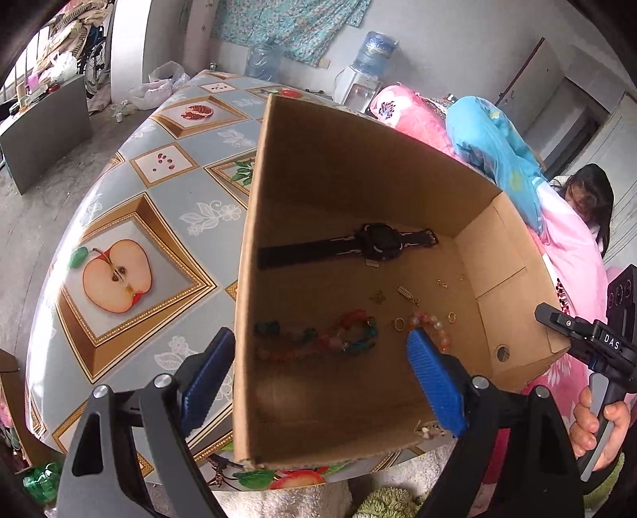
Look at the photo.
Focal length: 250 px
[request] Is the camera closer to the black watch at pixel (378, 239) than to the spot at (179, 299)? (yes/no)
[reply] No
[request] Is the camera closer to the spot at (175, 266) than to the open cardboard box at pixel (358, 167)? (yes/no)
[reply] Yes
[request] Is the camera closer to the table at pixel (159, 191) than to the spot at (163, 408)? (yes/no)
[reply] No
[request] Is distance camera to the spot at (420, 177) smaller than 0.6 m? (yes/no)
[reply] Yes
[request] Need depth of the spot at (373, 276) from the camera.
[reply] ~23.9 cm
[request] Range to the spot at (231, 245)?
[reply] ~20.4 cm
